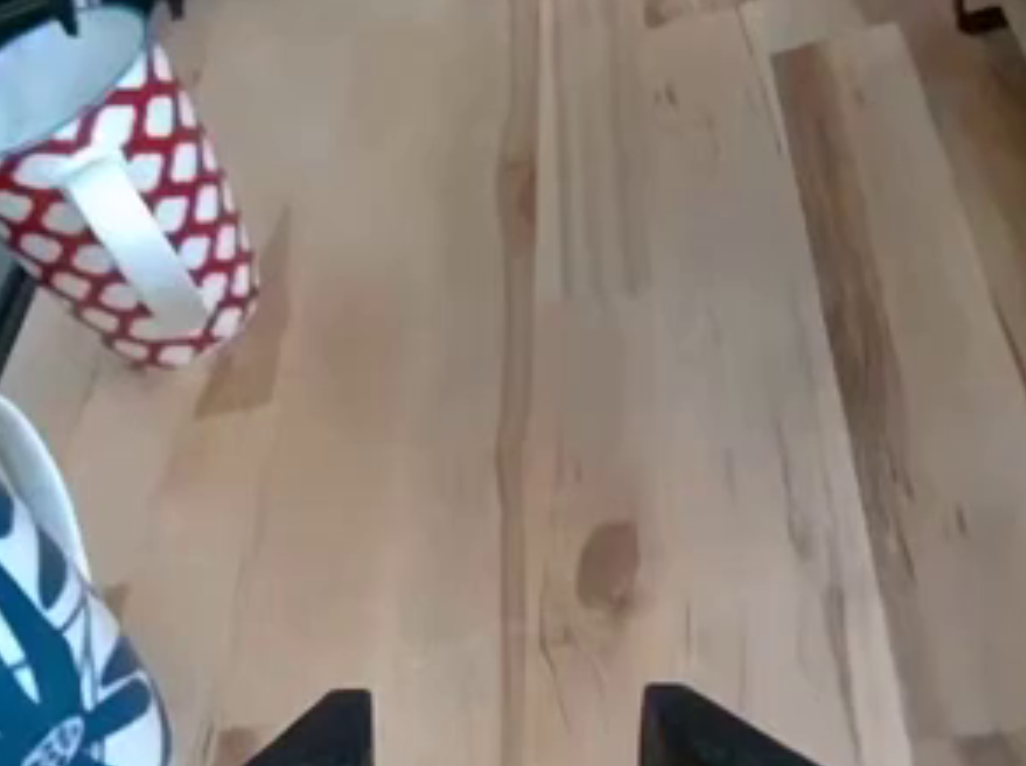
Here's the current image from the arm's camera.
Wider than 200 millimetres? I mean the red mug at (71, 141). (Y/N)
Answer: N.
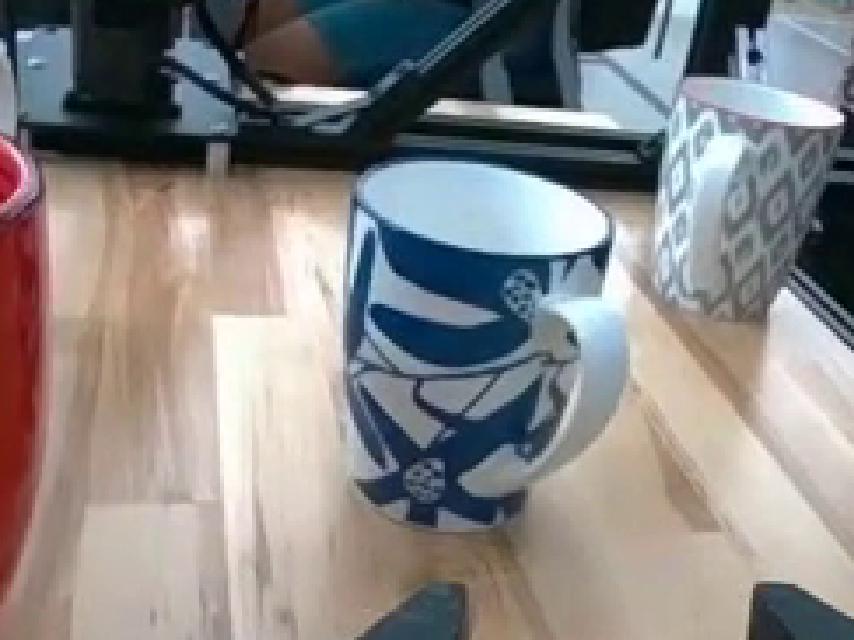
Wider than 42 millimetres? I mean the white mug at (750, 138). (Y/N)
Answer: Y.
